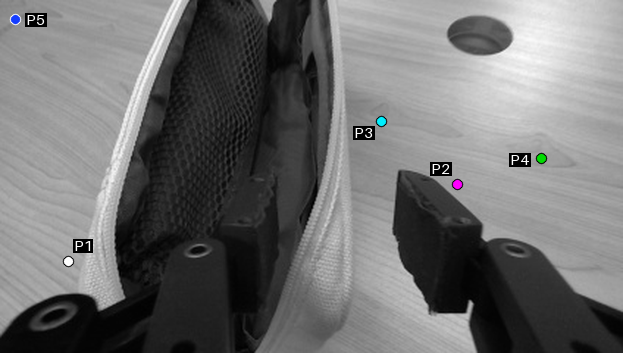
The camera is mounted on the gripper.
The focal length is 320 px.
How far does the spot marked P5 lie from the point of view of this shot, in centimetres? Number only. 37.0
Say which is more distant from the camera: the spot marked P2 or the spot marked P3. spot marked P3
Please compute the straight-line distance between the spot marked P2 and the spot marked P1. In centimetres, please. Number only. 25.7
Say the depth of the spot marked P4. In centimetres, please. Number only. 20.1
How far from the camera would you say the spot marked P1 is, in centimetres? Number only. 20.9
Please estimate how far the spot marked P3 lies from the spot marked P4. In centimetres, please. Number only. 10.4
